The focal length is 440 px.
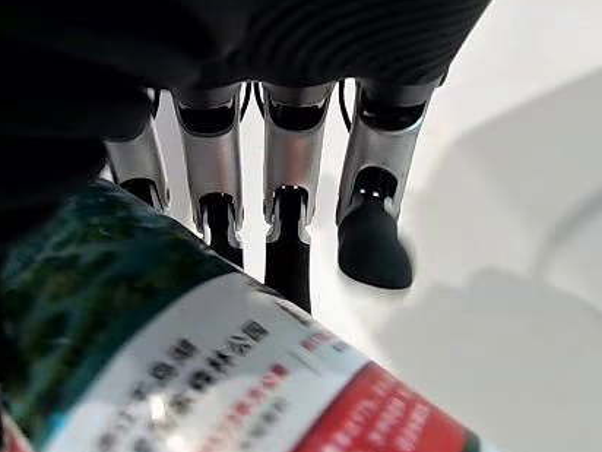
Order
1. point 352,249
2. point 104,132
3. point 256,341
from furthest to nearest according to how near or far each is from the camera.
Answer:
point 352,249 > point 256,341 > point 104,132

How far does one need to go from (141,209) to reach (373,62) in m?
0.051

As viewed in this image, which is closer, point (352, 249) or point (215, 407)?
point (215, 407)

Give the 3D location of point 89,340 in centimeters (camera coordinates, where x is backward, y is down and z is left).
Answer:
(-6.7, 1.8, 3.3)

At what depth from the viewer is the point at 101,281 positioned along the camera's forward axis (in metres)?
0.071

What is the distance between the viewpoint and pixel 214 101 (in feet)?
0.363

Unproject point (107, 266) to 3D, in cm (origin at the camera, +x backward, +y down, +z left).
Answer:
(-7.2, 0.7, 3.3)

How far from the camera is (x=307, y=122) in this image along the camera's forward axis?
115 mm

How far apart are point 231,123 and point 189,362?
7.5cm

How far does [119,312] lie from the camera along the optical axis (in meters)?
0.070

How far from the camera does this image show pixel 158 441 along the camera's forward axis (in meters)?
0.058

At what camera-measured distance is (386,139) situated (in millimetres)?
113

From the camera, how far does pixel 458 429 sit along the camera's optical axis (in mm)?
70

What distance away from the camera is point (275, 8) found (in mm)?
57

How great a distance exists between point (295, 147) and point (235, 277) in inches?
1.98

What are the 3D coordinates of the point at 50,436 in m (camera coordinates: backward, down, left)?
(-0.060, 0.030, 0.036)

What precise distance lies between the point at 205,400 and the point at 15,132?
4.3 centimetres

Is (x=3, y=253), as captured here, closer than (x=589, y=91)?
Yes

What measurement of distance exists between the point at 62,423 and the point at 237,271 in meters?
0.040

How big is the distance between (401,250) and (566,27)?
0.285 ft

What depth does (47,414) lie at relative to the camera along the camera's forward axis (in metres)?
0.061

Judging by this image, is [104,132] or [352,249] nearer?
[104,132]

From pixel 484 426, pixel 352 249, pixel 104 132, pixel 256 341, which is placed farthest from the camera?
pixel 484 426
